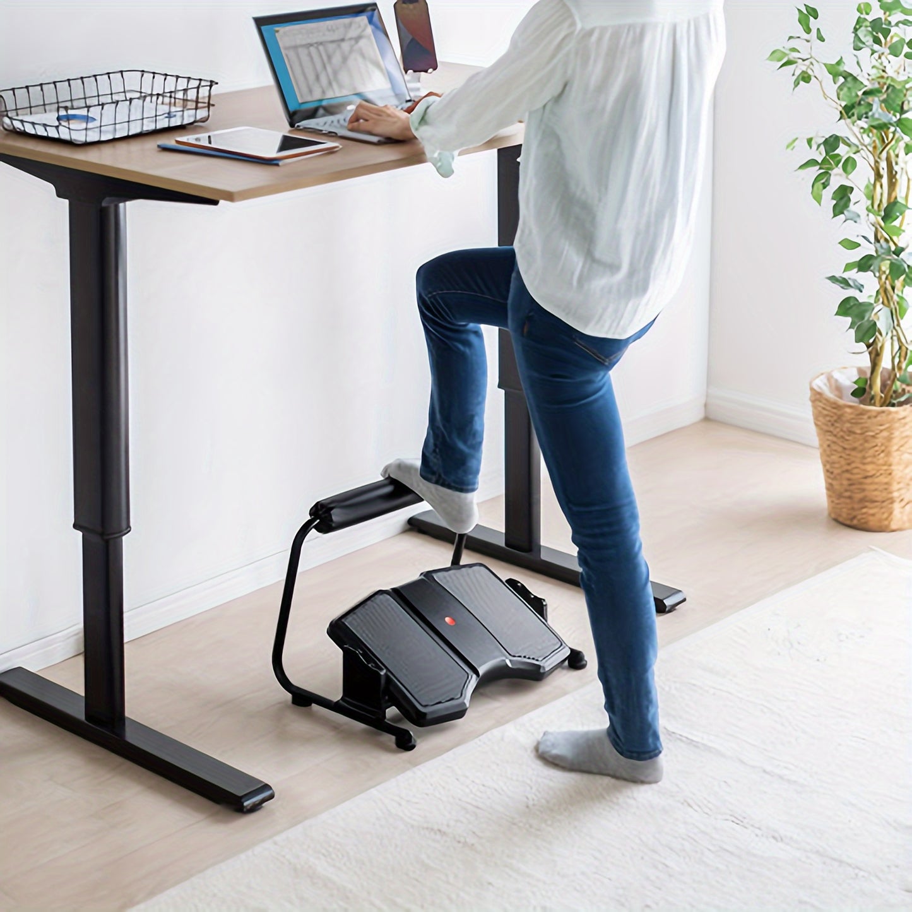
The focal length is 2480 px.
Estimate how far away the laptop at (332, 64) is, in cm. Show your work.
Edges: (317, 9), (362, 142)
Real size ~ 23.7 cm
Size in the image = sqrt((362 - 317)**2 + (142 - 9)**2) = 140 px
Distance from the camera = focal length * real size / size in the image = 2480 * 23.7 / 140 = 419.8 cm
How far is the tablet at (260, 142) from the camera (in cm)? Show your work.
Edges: (158, 143), (340, 148)
Real size ~ 27.5 cm
Size in the image = sqrt((340 - 158)**2 + (148 - 143)**2) = 182 px
Distance from the camera = focal length * real size / size in the image = 2480 * 27.5 / 182 = 374.7 cm
